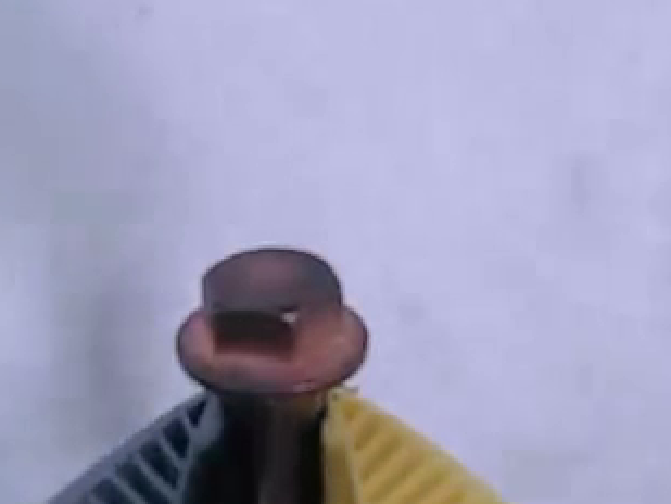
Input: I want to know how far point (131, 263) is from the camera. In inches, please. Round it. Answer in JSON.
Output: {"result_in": 6}
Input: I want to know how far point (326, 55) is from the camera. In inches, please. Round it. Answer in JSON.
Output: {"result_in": 6}
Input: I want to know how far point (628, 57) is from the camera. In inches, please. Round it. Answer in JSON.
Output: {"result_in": 6}
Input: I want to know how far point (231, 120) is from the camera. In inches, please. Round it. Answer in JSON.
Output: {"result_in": 6}
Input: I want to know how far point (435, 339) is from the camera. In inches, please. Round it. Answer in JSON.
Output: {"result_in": 6}
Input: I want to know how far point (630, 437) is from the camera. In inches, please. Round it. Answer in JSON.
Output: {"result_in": 7}
